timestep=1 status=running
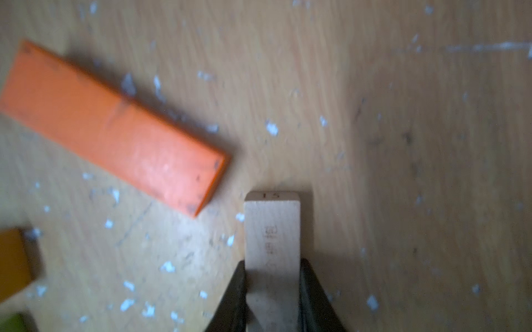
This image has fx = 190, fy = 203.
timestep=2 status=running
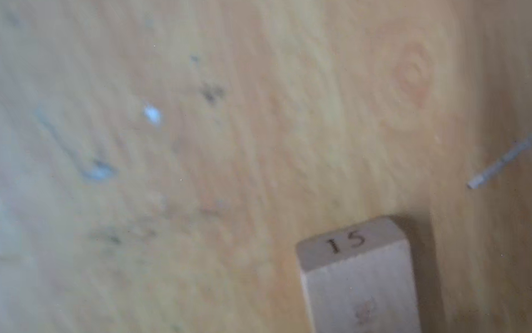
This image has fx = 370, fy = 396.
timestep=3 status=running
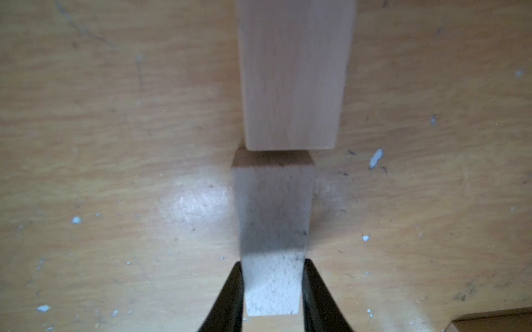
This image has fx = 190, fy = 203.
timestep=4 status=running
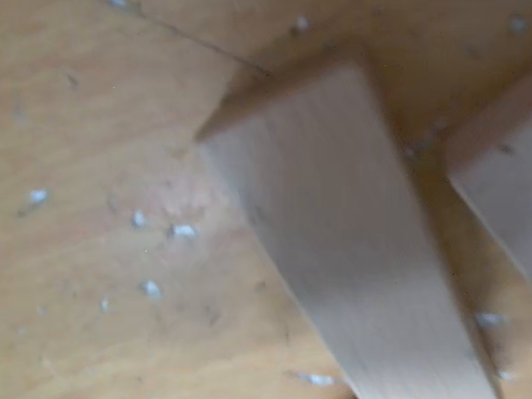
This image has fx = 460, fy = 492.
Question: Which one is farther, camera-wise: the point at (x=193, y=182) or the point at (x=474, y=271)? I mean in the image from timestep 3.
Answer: The point at (x=474, y=271).

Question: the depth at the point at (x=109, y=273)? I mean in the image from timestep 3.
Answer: I'd estimate 104 mm.

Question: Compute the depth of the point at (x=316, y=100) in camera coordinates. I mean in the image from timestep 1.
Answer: Looks like 87 mm.

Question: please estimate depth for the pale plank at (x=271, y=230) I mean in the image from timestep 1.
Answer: Approximately 78 mm.

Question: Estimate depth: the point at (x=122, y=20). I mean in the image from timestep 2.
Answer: 80 mm.

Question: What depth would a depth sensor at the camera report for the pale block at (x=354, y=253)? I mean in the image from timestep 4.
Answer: I'd estimate 82 mm.

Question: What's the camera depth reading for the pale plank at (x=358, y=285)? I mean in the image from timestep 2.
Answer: Looks like 80 mm.

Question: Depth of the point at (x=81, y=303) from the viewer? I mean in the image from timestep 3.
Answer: It's 115 mm away.

